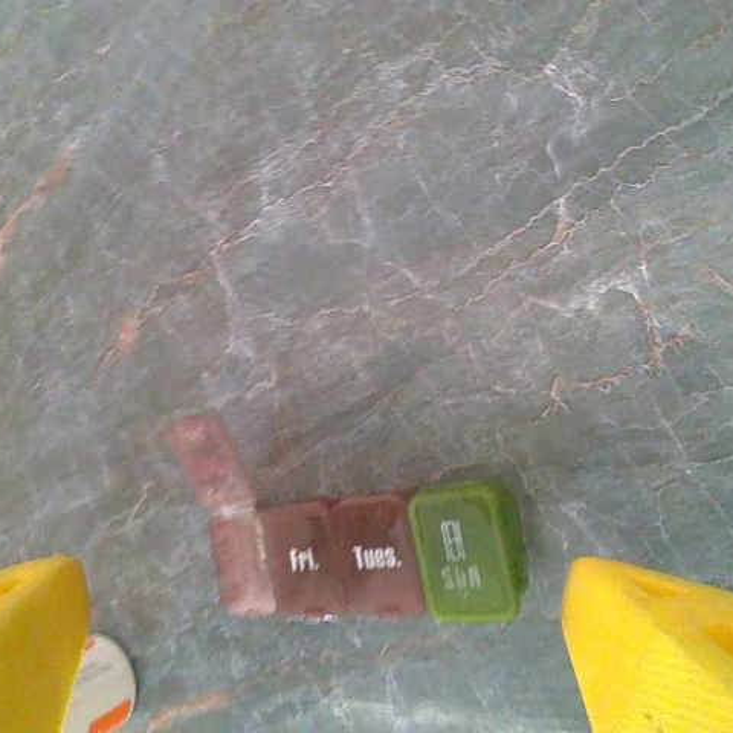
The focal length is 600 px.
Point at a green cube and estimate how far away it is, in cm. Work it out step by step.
Position in the image: (464, 523)
Edges: (459, 483), (480, 622)
Apparent size = √((480 - 459)² + (622 - 483)²) = 141 px
Real size ≈ 4.2 cm
Distance from the camera = focal length · real size / apparent size = 600 · 4.2 / 141 = 17.9 cm
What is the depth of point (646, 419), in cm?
17.8
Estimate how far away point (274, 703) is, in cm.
24.3
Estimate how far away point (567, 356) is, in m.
0.189
